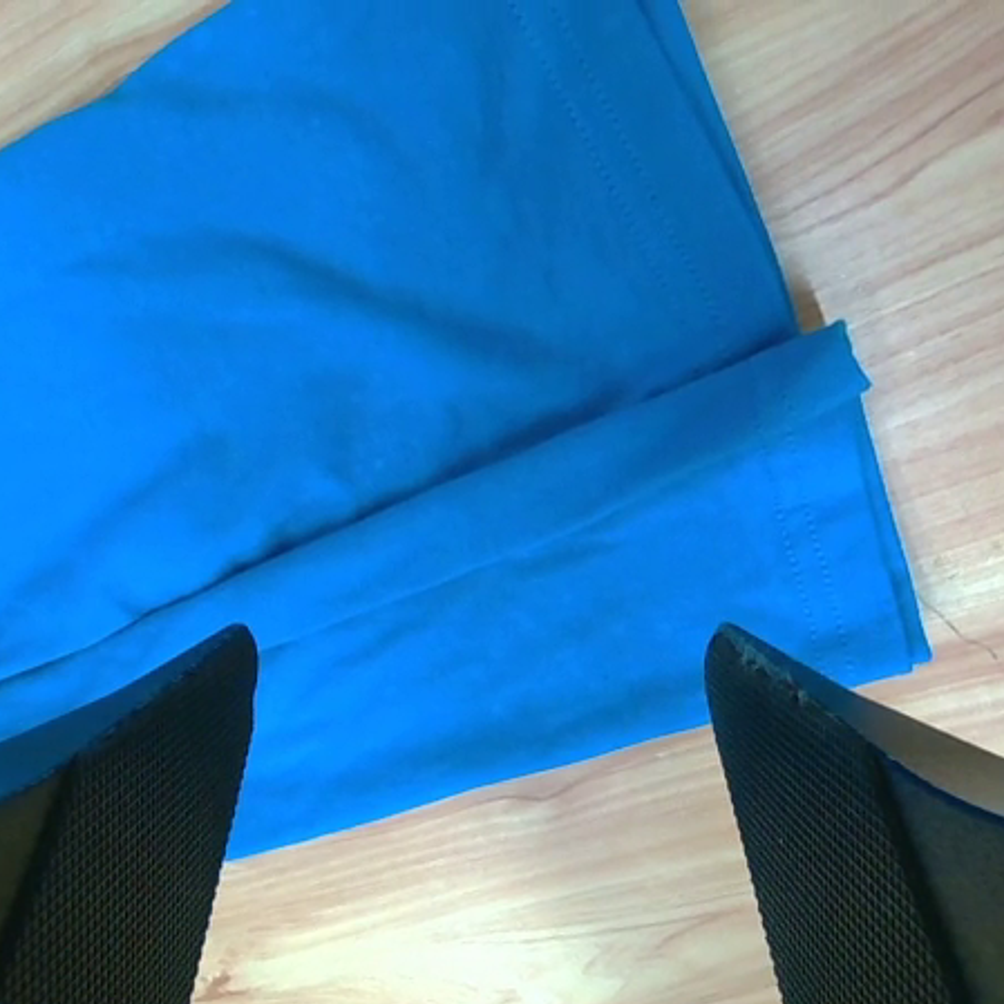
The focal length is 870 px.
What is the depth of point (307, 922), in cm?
29.8
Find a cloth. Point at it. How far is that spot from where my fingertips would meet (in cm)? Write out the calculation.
Where the fingertips would meet: at (482, 651), depth: about 14.9 cm
Cloth: at (372, 341), depth: about 20.4 cm
Ahead = object depth - fingertip depth = 20.4 - 14.9 = 5.5 cm
Right of the fingertips: about -2.6 cm
Down from the fingertips: about -6.5 cm
Distance = sqrt(ahead^2 + right^2 + down^2) = sqrt(5.5^2 + (-2.6)^2 + (-6.5)^2) = 8.9 cm
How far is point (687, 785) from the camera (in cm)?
25.0
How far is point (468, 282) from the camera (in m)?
0.196
